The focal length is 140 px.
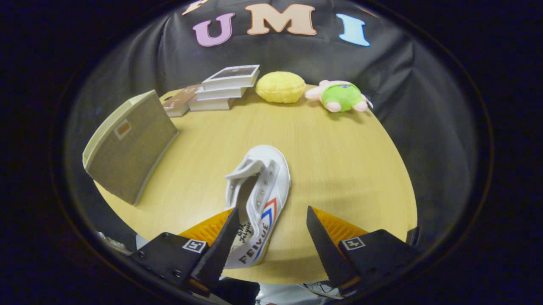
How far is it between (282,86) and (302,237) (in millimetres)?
444

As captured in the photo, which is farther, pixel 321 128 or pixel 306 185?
pixel 321 128

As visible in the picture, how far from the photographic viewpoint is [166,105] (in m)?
0.411

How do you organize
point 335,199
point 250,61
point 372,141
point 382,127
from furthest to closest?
1. point 250,61
2. point 382,127
3. point 372,141
4. point 335,199

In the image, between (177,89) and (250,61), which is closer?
(250,61)

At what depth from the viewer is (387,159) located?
0.931ft

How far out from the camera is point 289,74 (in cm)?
40.0

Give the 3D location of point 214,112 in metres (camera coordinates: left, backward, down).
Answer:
(0.199, -0.406, -0.170)

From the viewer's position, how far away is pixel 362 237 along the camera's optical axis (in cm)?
6.8

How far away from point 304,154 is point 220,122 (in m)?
0.260

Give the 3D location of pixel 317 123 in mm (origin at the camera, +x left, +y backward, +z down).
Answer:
(-119, -362, -108)

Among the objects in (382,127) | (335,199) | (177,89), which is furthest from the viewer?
(177,89)

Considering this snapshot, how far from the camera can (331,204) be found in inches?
8.69

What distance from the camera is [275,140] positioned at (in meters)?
0.320

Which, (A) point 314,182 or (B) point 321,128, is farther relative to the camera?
(B) point 321,128

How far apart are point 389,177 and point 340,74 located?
0.661m

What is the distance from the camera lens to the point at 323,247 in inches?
3.31

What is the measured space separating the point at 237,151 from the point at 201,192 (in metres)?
0.129

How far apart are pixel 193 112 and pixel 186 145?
0.609 feet

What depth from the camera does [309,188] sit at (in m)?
0.241

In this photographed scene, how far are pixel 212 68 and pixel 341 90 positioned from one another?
79.8cm

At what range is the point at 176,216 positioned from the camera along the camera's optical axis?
19.6 cm

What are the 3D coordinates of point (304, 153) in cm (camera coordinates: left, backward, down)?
(-6.4, -29.3, -1.2)
